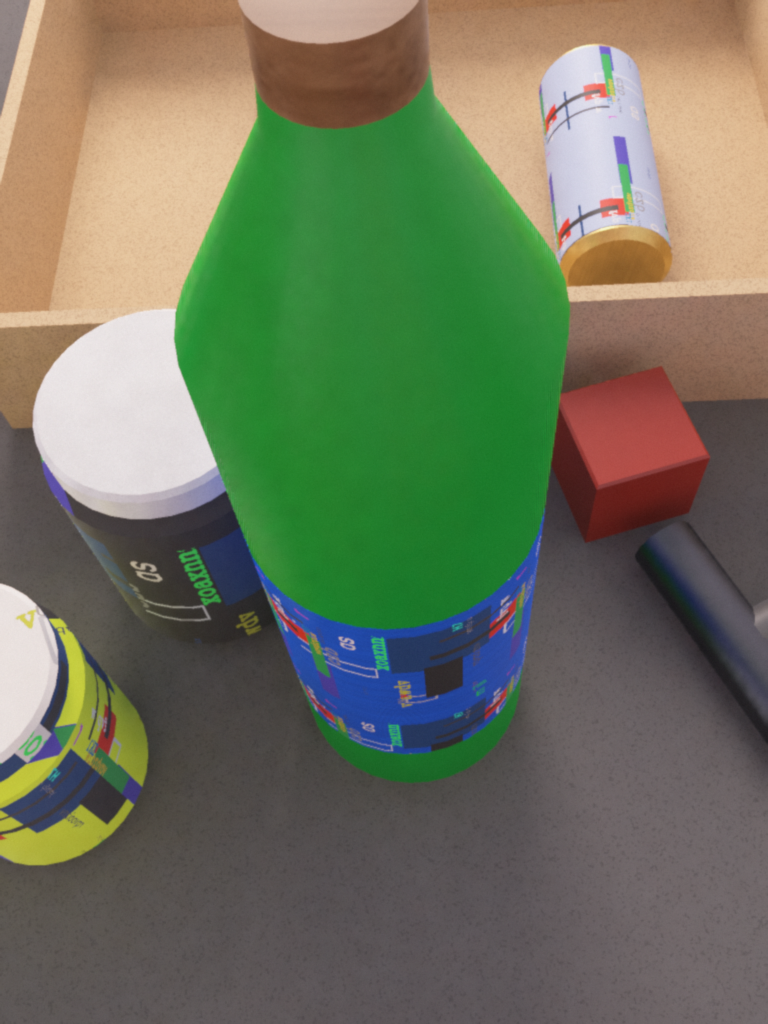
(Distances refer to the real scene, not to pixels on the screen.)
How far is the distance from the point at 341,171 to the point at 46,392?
0.220 m

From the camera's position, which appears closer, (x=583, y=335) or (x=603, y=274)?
(x=583, y=335)

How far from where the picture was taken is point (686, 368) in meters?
0.471

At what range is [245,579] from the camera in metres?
0.403

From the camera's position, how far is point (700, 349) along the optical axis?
0.459 metres

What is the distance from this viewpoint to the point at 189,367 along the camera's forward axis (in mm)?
223

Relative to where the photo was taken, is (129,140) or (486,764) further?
(129,140)

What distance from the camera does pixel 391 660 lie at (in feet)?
0.978

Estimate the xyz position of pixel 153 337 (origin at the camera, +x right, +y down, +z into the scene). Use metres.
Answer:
(-0.083, -0.063, 0.376)

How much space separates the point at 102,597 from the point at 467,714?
7.43 inches

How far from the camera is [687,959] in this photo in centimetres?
37.6

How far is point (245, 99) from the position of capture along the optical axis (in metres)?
0.612

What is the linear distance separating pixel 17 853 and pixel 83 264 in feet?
1.019

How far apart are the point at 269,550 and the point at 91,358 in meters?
0.148

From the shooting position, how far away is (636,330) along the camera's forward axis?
0.447 m

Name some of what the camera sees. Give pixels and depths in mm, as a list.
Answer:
- cube (626, 454): 424 mm
- can (602, 171): 492 mm

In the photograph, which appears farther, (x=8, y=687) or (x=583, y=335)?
(x=583, y=335)

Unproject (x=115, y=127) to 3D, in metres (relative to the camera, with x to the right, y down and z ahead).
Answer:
(-0.156, -0.223, 0.608)
